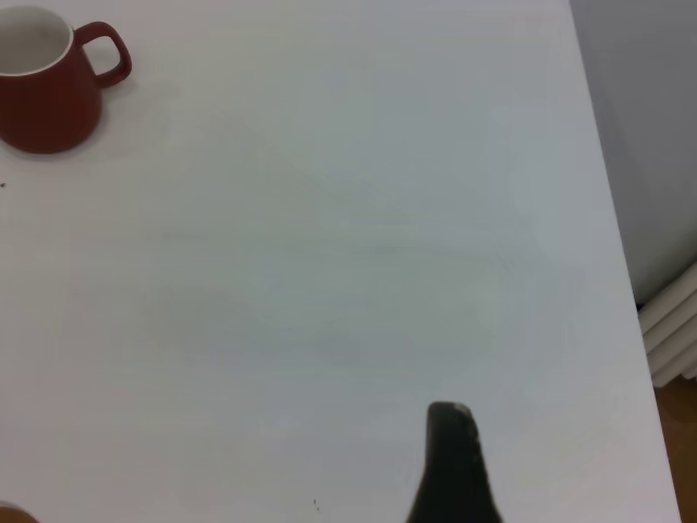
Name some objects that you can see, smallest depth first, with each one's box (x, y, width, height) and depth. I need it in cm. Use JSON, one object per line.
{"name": "red mug", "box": [0, 7, 132, 147], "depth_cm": 50.4}
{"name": "white radiator", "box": [639, 265, 58, 122], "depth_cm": 127.8}

